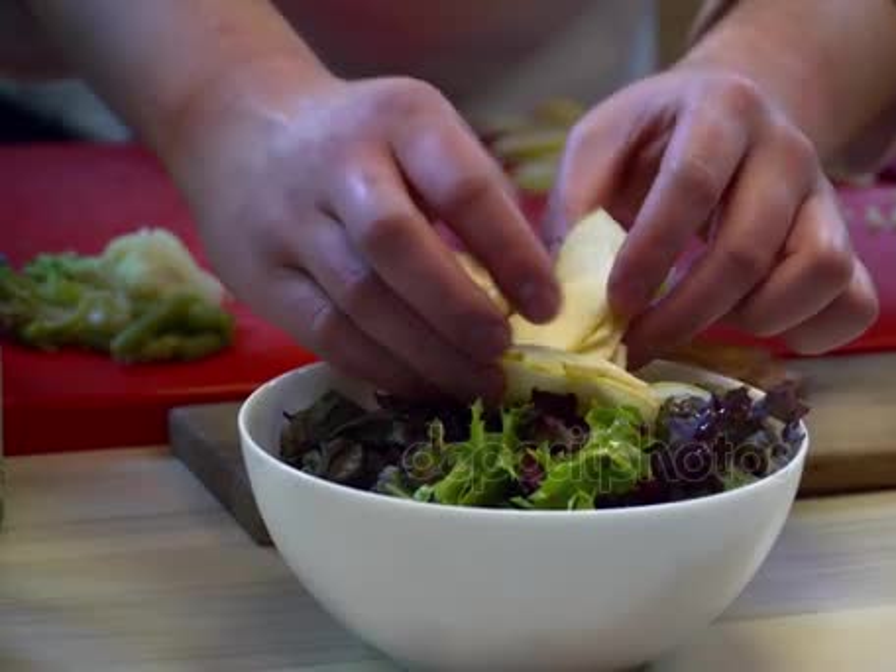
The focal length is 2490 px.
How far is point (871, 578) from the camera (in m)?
0.843
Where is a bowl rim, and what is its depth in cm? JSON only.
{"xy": [507, 513], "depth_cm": 69.2}
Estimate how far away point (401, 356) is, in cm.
79.4
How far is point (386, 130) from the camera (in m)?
0.781
